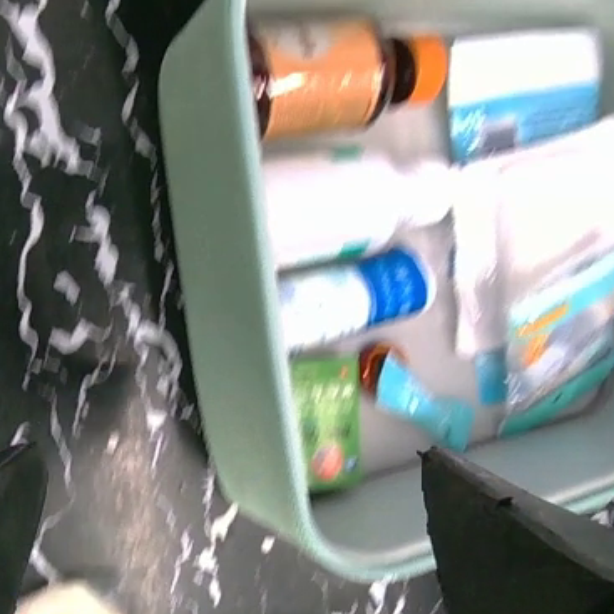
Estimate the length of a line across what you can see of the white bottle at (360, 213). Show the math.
Physical span ≈ 4.4 cm
Edges: (353, 149), (365, 255)
Apparent span = √((365 − 353)² + (255 − 149)²) = 107 px
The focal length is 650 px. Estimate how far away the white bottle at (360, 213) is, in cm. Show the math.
Depth = focal length × physical span ÷ apparent span = 650 × 4.4 ÷ 107 = 26.7 cm
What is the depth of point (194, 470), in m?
0.29
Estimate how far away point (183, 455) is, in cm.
29.1
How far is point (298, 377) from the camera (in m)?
0.28
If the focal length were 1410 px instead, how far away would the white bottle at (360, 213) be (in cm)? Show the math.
Depth = focal length × physical span ÷ apparent span = 1410 × 4.4 ÷ 107 = 58.0 cm
